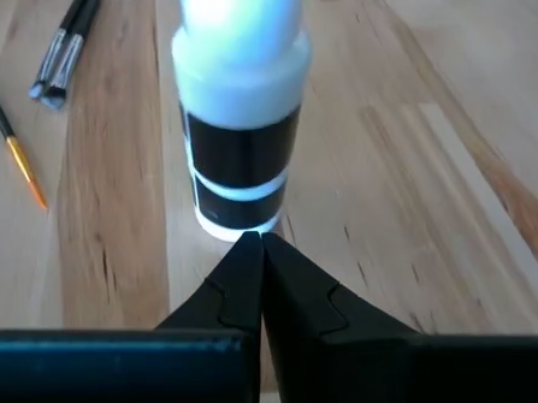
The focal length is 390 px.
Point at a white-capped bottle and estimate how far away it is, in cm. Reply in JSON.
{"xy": [238, 102], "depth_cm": 8.7}
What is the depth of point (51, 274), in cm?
13.9
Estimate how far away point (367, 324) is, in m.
0.060
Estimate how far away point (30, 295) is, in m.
0.135
